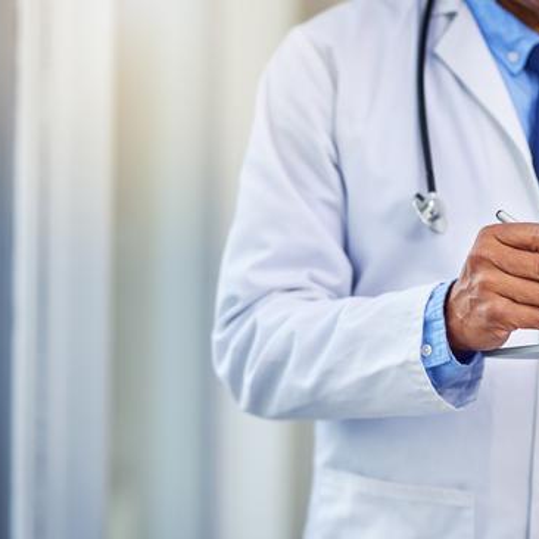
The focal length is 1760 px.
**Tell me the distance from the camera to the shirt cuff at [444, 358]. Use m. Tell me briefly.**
The shirt cuff at [444, 358] sits about 1.55m away.

